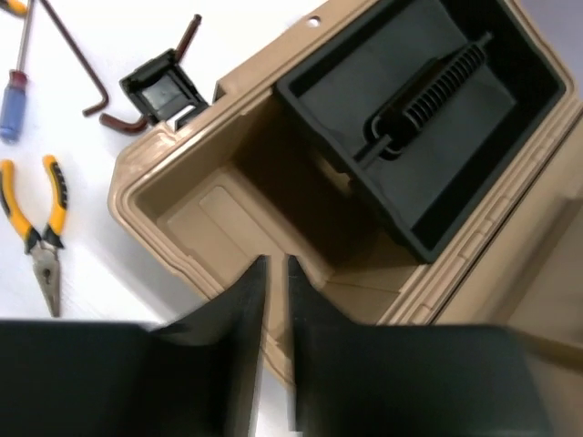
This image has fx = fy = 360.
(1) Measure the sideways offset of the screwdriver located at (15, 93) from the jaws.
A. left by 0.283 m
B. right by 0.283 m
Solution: A. left by 0.283 m
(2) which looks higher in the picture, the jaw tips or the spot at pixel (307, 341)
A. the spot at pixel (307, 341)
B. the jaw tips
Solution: B. the jaw tips
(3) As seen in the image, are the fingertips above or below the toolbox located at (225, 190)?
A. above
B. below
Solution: B. below
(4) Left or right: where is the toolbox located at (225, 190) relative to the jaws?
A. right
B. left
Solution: B. left
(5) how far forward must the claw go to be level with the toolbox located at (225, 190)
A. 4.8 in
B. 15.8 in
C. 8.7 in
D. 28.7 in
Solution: C. 8.7 in
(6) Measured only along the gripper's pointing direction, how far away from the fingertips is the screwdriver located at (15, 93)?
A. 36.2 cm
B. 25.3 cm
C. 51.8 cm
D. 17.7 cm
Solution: B. 25.3 cm
